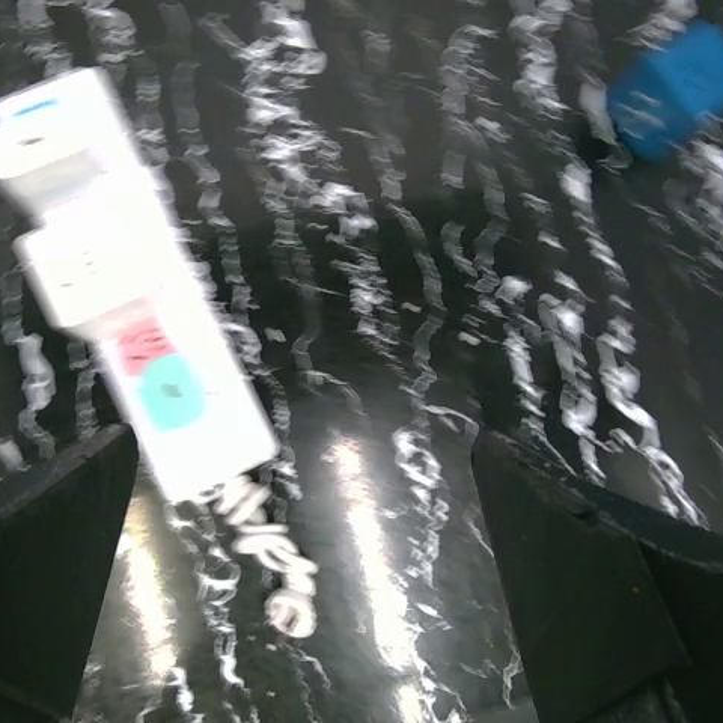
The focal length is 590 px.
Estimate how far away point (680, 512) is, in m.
0.43
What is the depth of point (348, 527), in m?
0.41
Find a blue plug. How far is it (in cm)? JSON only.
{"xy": [687, 82], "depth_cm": 41.3}
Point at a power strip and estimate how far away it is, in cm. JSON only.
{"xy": [107, 267], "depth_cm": 32.8}
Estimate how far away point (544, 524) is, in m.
0.10
